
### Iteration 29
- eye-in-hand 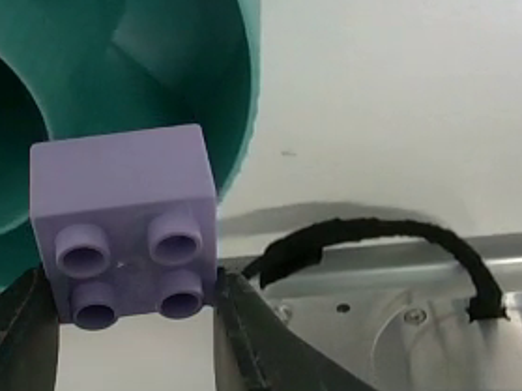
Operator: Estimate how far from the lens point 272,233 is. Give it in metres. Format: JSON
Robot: {"estimate_m": 0.326}
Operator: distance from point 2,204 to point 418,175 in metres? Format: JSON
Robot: {"estimate_m": 0.180}

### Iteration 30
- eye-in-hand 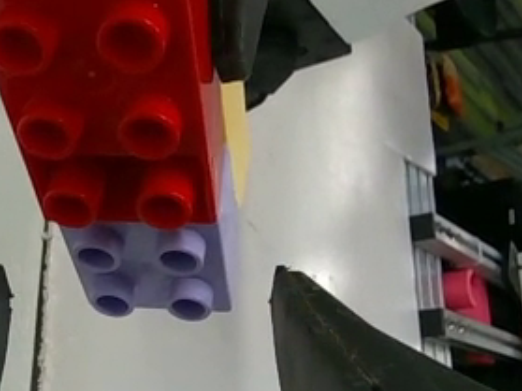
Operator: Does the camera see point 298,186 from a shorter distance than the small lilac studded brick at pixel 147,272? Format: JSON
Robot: {"estimate": false}
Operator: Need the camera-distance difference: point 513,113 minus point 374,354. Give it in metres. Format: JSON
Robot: {"estimate_m": 4.308}
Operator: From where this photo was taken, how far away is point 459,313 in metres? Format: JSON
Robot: {"estimate_m": 0.874}

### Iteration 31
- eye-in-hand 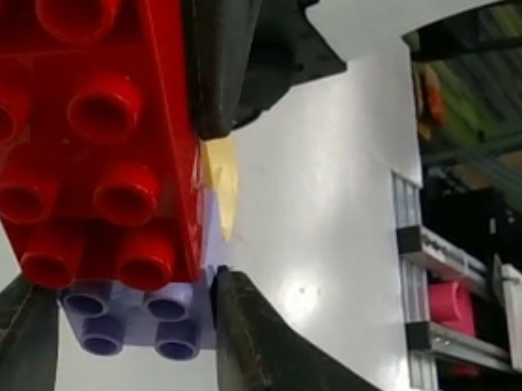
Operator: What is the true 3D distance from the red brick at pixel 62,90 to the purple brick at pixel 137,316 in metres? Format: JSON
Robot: {"estimate_m": 0.057}
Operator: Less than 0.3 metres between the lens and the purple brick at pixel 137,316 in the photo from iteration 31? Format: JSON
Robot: {"estimate": true}
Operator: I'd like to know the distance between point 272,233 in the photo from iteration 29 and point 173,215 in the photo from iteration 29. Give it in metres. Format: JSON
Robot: {"estimate_m": 0.203}

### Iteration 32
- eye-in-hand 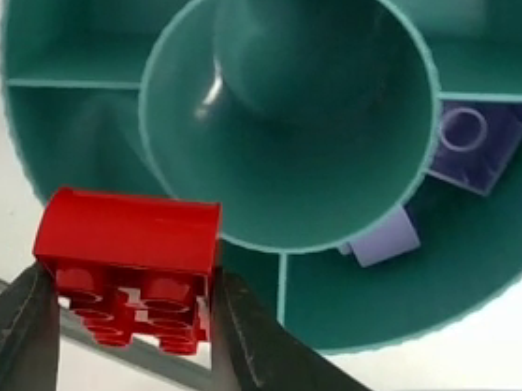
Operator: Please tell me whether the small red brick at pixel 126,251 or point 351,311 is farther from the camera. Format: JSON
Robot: {"estimate": "point 351,311"}
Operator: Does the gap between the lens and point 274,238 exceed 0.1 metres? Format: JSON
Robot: {"estimate": true}
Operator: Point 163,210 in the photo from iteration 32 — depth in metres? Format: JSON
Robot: {"estimate_m": 0.136}
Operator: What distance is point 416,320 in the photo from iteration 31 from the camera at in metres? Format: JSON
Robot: {"estimate_m": 0.838}
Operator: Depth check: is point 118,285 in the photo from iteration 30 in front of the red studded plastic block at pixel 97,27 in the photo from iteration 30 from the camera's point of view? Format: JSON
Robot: {"estimate": false}
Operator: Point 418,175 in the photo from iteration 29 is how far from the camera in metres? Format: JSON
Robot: {"estimate_m": 0.304}
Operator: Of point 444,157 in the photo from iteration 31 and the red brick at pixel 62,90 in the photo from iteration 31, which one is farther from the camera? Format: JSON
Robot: {"estimate": "point 444,157 in the photo from iteration 31"}
